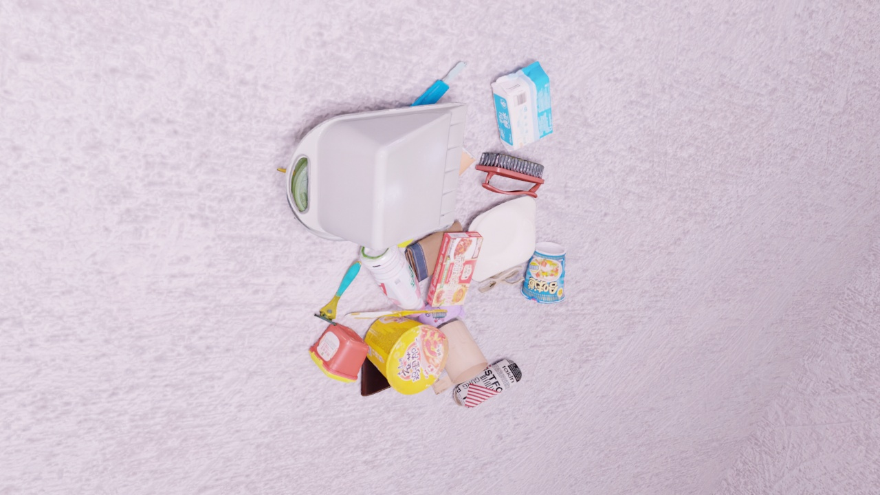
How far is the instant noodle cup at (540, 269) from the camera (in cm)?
133.7
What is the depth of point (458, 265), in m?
1.177
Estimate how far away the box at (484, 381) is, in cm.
145.2
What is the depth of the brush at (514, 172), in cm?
116.8
